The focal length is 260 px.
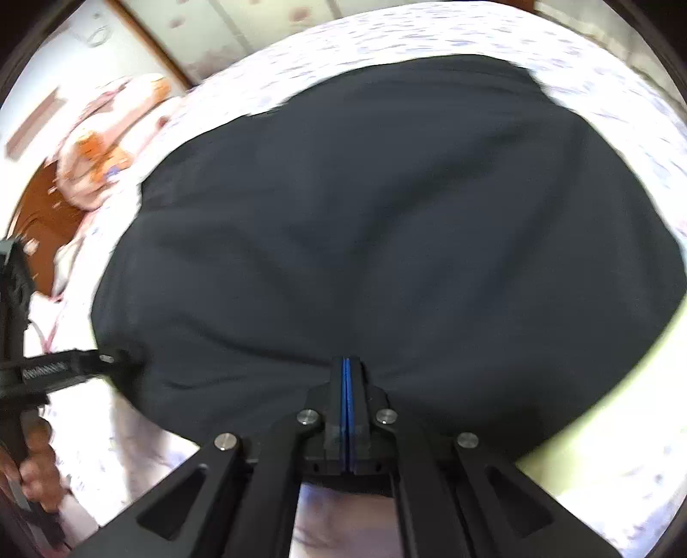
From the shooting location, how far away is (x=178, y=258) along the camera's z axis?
17.7cm

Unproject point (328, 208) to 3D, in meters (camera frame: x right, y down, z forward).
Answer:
(-0.009, -0.049, 0.143)

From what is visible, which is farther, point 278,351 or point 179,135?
point 179,135

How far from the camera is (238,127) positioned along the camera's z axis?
8.76 inches

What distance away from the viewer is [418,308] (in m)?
0.11

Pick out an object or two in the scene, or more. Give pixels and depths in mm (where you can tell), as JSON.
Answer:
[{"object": "garment", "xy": [386, 223], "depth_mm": 129}, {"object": "orange-patterned pillow", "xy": [98, 141]}]

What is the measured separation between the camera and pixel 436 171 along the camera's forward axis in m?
0.12

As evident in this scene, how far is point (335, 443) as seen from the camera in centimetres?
6.8

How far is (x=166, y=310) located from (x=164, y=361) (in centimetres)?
3.7

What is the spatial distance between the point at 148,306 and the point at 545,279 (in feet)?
0.85

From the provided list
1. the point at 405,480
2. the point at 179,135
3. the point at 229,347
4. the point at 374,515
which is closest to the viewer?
the point at 405,480

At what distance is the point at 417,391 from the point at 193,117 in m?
0.86

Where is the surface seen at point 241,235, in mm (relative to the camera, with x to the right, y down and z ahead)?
(-69, -40, 162)

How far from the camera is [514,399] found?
0.268 feet

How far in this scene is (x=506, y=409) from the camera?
0.08m

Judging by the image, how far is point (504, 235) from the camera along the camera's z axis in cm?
10.4

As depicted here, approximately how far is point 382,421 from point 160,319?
0.568 feet
